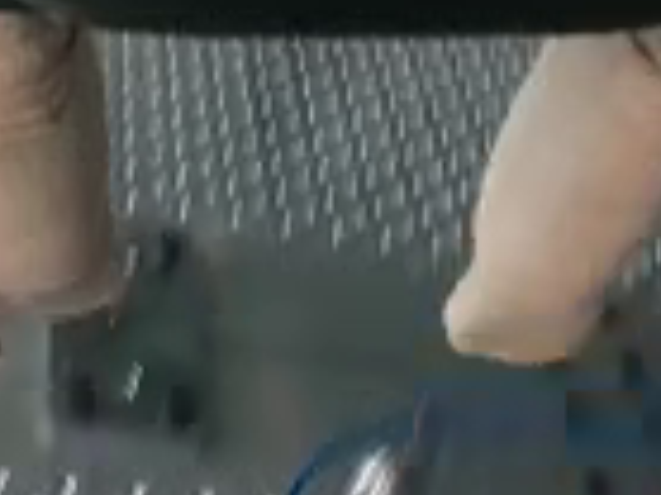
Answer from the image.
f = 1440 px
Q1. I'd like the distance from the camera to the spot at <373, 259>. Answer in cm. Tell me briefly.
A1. The spot at <373, 259> is at a depth of 54.4cm.

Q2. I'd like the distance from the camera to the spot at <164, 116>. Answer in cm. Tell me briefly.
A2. The spot at <164, 116> is at a depth of 57.9cm.

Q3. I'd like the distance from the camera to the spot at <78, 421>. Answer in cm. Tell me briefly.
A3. The spot at <78, 421> is at a depth of 43.4cm.

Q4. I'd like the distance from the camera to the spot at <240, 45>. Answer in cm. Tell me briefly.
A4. The spot at <240, 45> is at a depth of 63.5cm.

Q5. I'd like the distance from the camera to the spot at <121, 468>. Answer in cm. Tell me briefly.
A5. The spot at <121, 468> is at a depth of 42.8cm.

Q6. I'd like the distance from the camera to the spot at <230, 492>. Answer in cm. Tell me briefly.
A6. The spot at <230, 492> is at a depth of 43.4cm.

